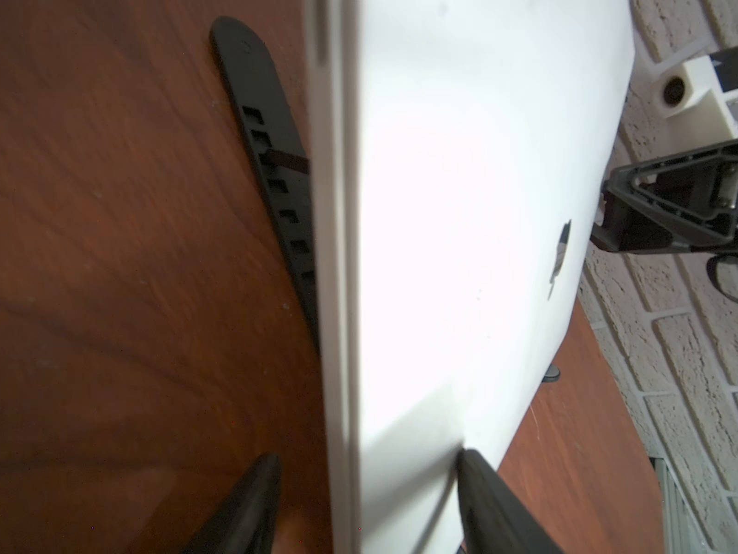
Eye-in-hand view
Give me the direct distance from pixel 92,78 to pixel 258,284. (Unit: m)
Answer: 0.082m.
I'd like the distance from the camera to pixel 147,330. (Unit: m)
Answer: 0.095m.
How far away from the viewer does pixel 556,183 sit? (Unit: m)
Answer: 0.131m.
Distance between pixel 480,460 and pixel 556,183 please
(Unit: m)
Answer: 0.107m.
Estimate, in the real 3D scene, the distance from pixel 147,330 to pixel 64,479. (Unit: m)
Answer: 0.038m.
depth from camera for pixel 539,163
(Unit: m)
Answer: 0.105m.
I'm trying to figure out how much farther back pixel 92,78 is than pixel 64,479. Any idea? (Unit: m)
Answer: 0.030m.
Estimate the camera's range to pixel 480,460. (Unit: m)
Answer: 0.084m.
